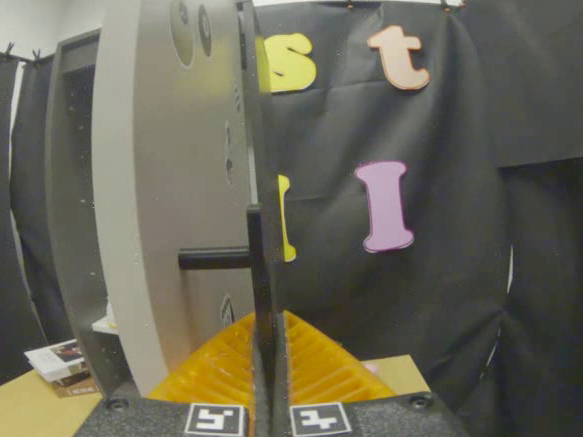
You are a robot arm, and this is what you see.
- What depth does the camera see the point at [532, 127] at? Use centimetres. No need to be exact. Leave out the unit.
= 78
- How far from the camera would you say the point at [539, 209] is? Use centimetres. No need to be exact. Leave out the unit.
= 86
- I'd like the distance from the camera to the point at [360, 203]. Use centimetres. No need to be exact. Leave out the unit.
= 111
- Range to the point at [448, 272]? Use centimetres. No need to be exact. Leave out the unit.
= 111
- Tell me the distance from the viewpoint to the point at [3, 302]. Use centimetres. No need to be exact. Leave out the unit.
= 86
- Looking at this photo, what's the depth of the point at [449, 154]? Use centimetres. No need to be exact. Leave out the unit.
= 106
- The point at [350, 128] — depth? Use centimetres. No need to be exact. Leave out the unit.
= 107
